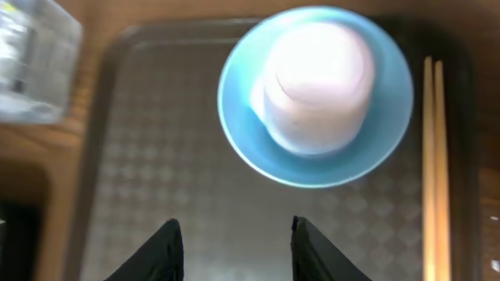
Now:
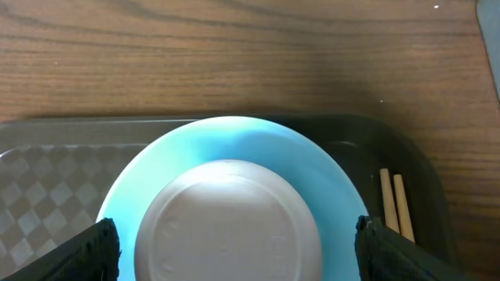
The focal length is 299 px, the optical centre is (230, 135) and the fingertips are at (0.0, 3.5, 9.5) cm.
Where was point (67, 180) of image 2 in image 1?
[182, 67]
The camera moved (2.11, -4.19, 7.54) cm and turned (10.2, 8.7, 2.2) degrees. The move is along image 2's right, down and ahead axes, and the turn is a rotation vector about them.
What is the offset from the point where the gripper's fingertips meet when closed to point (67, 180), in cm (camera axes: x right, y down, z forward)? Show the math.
Same point in image 1: (182, 67)
Lens distortion: small
Without the rotation = (182, 67) rotated by (-10.2, -8.7, -2.2) degrees = (134, 123)
Shift in x = 134 − 67 = 67 px
Pixels from centre = 134 − 230 = -96 px
Depth = (focal length × move right − pixels from centre × move ahead) / shift = (299 × 2.11 − (-96) × 7.54) / 67 = (630.89 − (-723.84)) / 67 = 1354.73 / 67 = 20.2 cm
Right of the camera = (x − centre x) × depth / focal length = (67 − 230) × 20.2 / 299 = -11.0 cm
Down from the camera = (y − centre y) × depth / focal length = (180 − 135) × 20.2 / 299 = 3.0 cm
Offset = (right, down, depth) − fingertips = (-11.0, 3.0, 20.2) − (0.0, 3.5, 9.5) = (-11.0, -0.5, 10.7) cm
Is that point where the fingertips would close? no
